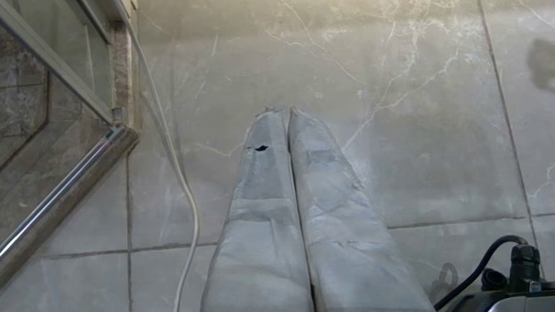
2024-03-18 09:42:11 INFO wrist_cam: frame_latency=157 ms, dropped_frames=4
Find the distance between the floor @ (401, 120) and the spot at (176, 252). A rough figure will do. about 387mm
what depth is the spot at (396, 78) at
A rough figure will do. about 732mm
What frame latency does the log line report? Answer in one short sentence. The log line reports a frame latency of 157 ms.
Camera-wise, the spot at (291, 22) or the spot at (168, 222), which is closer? the spot at (168, 222)
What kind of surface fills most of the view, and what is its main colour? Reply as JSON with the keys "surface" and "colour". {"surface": "tiled floor", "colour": "grey"}
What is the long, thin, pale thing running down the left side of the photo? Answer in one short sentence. It is a pale cable or cord.
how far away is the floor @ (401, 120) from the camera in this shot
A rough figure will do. about 715mm
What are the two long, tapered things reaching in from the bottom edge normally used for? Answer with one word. Gripping
